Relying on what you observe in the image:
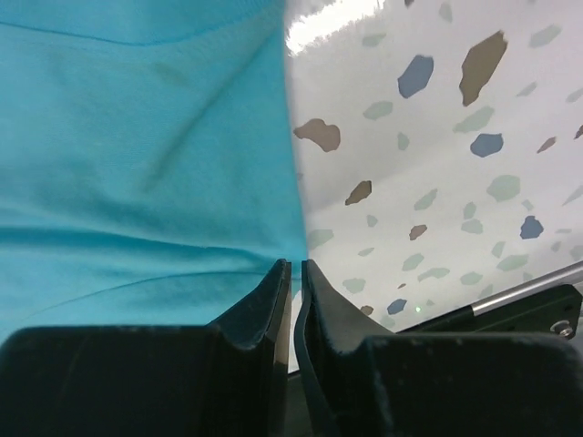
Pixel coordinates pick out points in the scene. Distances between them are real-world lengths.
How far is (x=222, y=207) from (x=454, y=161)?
4.14 inches

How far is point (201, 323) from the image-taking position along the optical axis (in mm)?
191

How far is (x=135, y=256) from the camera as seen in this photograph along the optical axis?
0.159 metres

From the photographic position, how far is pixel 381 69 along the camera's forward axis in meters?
0.129

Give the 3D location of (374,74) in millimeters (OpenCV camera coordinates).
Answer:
(28, -55, 130)

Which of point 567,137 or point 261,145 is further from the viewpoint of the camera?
point 567,137

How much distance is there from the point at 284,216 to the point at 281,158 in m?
0.029

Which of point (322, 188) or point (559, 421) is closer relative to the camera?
point (559, 421)

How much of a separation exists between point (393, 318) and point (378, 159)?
0.126 meters

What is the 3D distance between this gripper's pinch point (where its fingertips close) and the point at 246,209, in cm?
3.3

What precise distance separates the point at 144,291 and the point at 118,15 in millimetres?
120

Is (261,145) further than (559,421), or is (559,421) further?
(261,145)

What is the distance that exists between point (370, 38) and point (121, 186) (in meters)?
0.106

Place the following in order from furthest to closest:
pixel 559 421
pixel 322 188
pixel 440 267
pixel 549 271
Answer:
pixel 549 271
pixel 440 267
pixel 322 188
pixel 559 421

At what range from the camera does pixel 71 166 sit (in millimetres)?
129

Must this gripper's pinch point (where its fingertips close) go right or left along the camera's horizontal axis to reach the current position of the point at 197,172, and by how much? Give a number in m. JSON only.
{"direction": "left", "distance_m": 0.039}

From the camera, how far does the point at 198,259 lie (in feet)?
0.551

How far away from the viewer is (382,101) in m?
0.137

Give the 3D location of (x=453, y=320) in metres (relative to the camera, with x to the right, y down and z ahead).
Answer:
(0.106, 0.066, 0.245)

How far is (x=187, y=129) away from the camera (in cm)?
12.9

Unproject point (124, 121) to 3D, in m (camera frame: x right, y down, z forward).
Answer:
(-0.060, -0.035, 0.122)

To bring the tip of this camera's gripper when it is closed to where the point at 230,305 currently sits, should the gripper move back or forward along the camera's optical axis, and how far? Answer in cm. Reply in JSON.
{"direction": "forward", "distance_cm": 3.5}

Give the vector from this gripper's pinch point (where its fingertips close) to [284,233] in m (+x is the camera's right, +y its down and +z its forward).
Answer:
(-0.005, -0.013, 0.020)

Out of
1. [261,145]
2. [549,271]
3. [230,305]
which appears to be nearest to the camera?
[261,145]

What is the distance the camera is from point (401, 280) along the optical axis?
21.2 cm

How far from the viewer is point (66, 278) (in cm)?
16.1

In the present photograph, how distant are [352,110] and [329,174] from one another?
29 mm
